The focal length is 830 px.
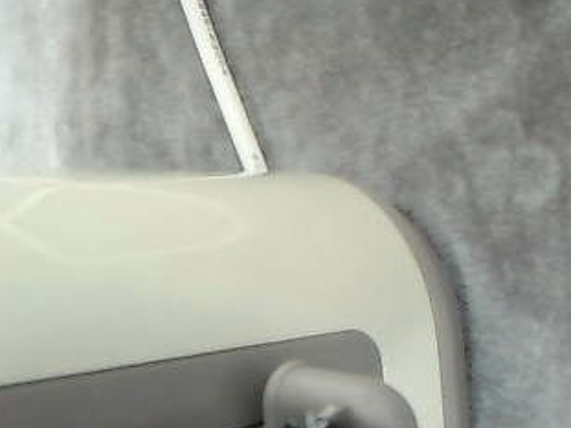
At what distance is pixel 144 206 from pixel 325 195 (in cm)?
5.2

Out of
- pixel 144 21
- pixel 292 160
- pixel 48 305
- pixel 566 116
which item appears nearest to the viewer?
pixel 48 305

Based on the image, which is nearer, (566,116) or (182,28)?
(566,116)

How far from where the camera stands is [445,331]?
0.621ft

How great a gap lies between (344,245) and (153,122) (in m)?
0.171

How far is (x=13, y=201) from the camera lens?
0.478 ft

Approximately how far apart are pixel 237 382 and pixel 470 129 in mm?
95

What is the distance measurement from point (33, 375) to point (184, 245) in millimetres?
41

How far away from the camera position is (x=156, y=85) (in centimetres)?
32.9

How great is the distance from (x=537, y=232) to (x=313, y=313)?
2.45 inches

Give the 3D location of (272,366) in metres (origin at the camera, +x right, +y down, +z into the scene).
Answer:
(-0.002, 0.028, 0.153)

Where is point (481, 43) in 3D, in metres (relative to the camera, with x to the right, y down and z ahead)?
(0.048, -0.041, 0.202)

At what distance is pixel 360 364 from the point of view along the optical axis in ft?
0.544

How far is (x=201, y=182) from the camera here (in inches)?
7.12

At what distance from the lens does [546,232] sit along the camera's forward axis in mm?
189

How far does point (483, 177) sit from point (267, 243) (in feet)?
0.212

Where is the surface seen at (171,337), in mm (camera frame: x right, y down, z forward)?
(-19, 21, 141)

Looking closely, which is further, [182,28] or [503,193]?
[182,28]

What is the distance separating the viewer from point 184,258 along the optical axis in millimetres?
153

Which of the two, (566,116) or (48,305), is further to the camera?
(566,116)

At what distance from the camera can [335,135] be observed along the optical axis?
0.796ft

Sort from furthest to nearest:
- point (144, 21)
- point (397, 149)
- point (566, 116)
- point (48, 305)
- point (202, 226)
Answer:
point (144, 21) → point (397, 149) → point (566, 116) → point (202, 226) → point (48, 305)

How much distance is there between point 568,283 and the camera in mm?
185
